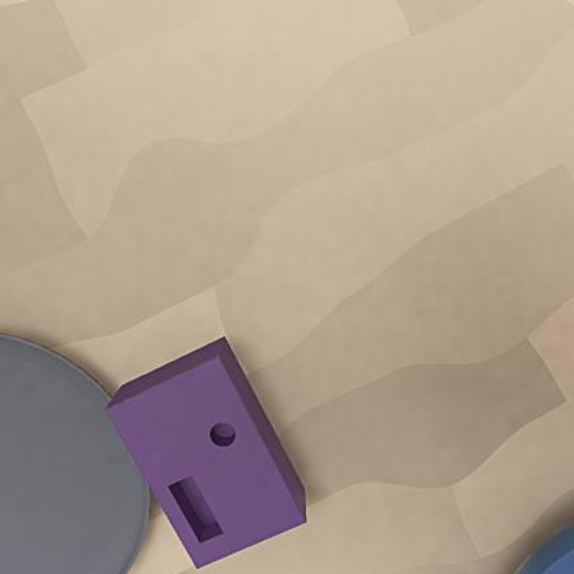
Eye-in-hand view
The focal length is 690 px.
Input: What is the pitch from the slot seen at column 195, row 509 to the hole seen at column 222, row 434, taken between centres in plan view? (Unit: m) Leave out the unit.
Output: 0.037
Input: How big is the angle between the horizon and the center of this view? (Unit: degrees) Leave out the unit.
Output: 79
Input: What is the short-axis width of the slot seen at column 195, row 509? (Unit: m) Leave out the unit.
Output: 0.012
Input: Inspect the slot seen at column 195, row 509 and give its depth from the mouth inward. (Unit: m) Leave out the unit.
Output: 0.014
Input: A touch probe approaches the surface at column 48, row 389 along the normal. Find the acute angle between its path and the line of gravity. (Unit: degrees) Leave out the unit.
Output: 0
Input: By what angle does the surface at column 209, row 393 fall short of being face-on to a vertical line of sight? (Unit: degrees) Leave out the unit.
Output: 0
